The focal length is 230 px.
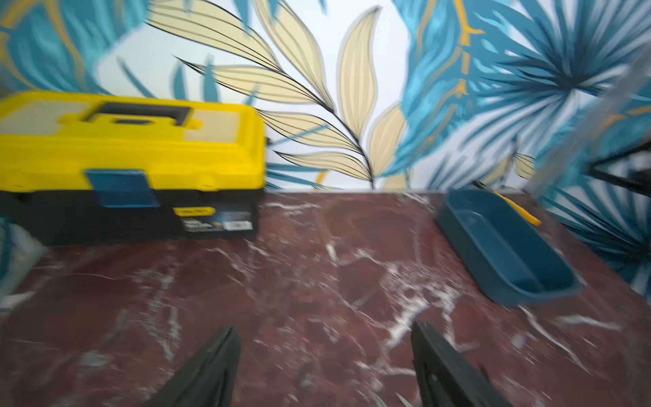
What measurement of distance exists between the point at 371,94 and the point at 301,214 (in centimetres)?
27.4

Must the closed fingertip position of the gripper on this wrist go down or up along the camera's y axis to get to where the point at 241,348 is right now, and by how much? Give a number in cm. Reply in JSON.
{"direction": "down", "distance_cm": 13.5}

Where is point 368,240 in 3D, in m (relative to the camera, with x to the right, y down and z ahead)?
(0.090, 0.075, 0.471)

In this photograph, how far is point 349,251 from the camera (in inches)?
17.52

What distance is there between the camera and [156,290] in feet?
1.125

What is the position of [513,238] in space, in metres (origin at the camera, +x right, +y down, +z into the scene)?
(0.420, 0.076, 0.509)

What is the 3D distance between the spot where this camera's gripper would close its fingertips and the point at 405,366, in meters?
0.304

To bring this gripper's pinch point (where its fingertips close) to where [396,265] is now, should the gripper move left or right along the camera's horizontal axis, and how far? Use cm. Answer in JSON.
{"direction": "right", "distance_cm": 13.8}

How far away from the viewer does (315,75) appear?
16.69 inches

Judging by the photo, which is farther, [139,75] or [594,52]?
[594,52]

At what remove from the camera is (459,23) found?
16.19 inches

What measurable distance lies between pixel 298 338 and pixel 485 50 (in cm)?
59.6

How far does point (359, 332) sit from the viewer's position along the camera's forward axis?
344 millimetres

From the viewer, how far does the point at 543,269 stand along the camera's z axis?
1.482ft

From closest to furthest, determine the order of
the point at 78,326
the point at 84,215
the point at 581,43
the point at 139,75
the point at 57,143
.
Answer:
the point at 57,143, the point at 78,326, the point at 84,215, the point at 139,75, the point at 581,43

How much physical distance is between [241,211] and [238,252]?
7.8 centimetres

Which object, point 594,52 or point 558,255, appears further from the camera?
point 594,52

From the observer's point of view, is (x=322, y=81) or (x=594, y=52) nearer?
(x=322, y=81)

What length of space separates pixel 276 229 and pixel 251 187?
0.468ft

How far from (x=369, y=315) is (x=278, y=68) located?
0.422 metres

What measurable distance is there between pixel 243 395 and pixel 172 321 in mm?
137

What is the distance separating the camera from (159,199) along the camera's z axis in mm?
319

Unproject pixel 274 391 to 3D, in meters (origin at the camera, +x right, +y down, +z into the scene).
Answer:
(-0.063, 0.220, 0.283)

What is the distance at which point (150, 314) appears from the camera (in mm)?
320

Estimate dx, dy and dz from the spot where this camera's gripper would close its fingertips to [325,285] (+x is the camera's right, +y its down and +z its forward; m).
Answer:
(0.001, 0.083, 0.293)

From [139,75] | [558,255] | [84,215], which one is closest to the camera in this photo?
[84,215]

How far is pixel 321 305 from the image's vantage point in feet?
1.192
